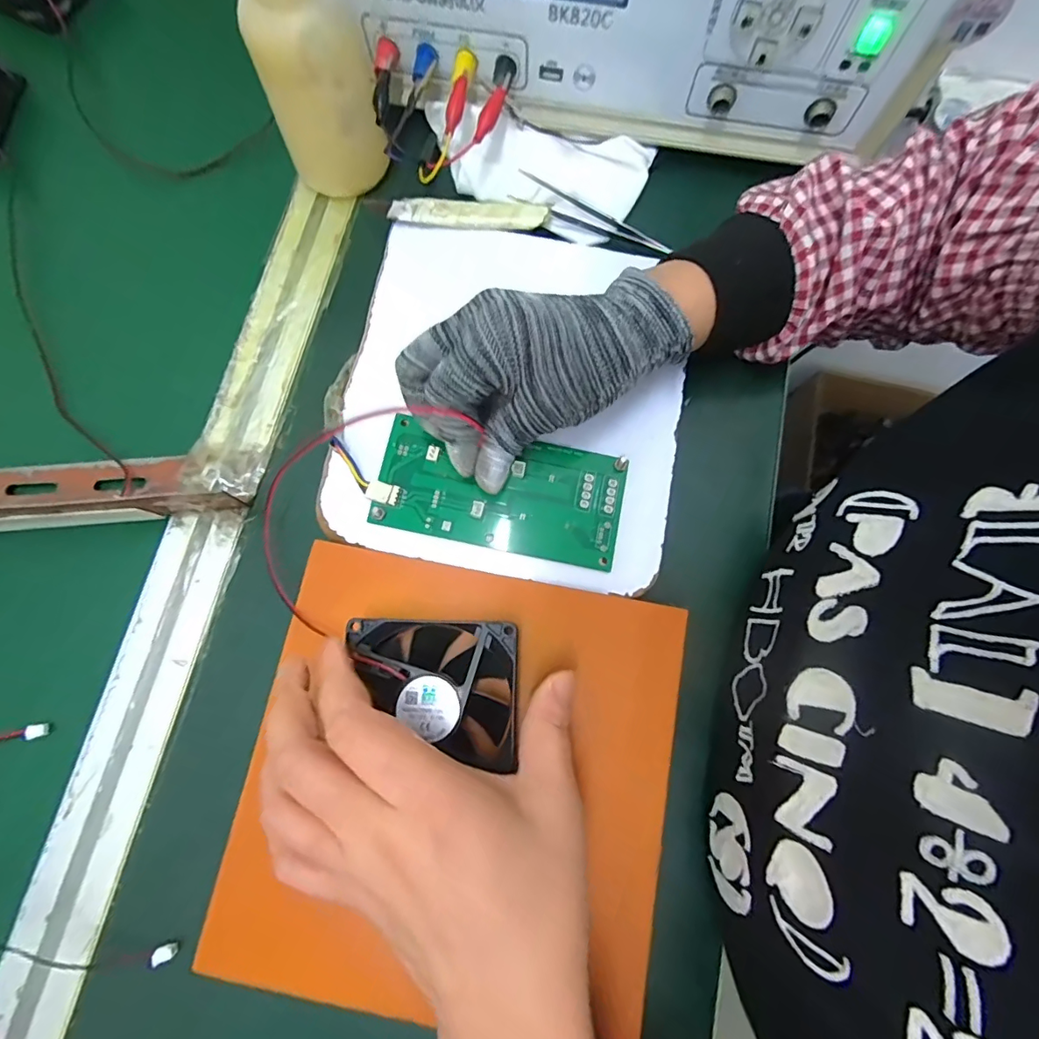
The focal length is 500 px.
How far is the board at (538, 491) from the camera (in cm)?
27.8
